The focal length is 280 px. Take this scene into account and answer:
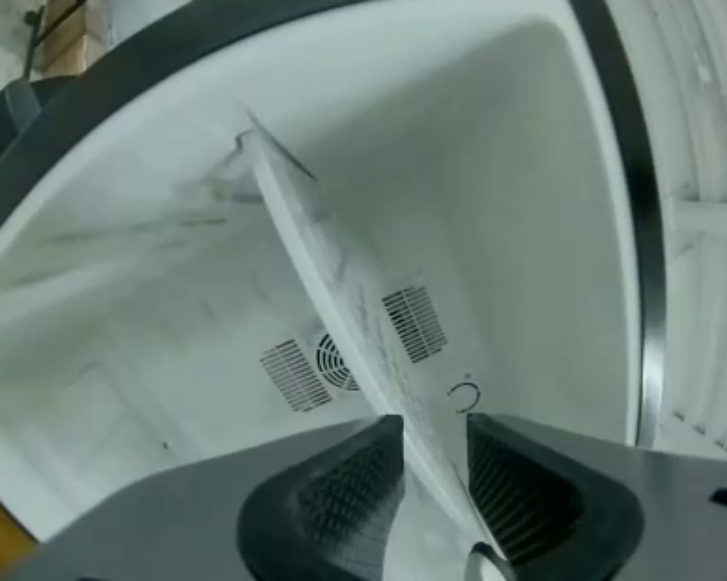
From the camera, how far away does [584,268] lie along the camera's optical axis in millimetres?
95

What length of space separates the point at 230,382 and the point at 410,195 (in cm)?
27.0

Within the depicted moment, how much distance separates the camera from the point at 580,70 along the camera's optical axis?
0.057 m

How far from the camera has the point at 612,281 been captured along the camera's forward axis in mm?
83

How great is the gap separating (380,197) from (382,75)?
0.550ft

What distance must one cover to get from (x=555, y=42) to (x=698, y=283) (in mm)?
2173

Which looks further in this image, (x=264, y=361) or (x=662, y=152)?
(x=662, y=152)

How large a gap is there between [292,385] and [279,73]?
28.6cm

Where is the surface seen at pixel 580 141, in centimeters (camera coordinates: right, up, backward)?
(7.1, 5.2, -7.0)

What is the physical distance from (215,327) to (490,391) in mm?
314

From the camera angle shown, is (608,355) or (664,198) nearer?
(608,355)

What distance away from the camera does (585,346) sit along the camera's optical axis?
11.4 centimetres

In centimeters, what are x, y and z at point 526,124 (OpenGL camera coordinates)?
(6.2, 6.8, -9.0)

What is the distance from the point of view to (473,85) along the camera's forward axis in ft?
0.321

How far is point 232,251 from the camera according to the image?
267 millimetres

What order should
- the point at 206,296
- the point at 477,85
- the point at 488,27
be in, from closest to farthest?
the point at 488,27 < the point at 477,85 < the point at 206,296

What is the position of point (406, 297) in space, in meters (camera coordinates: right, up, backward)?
(0.042, -0.008, -0.281)

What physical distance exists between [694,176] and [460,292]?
1889 mm

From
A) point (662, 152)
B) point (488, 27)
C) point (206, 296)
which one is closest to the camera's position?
point (488, 27)

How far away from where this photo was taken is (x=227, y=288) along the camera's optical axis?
0.276 meters

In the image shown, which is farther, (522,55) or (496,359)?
(496,359)

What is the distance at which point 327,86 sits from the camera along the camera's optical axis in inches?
3.47

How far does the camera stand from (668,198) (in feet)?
2.983
